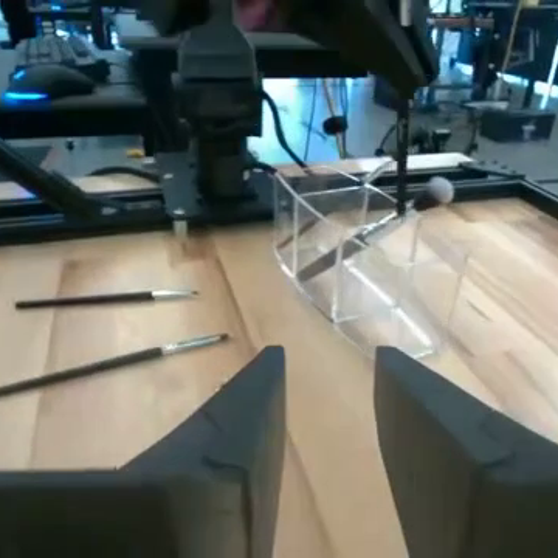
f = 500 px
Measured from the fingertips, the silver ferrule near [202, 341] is twenty-five centimetres away.
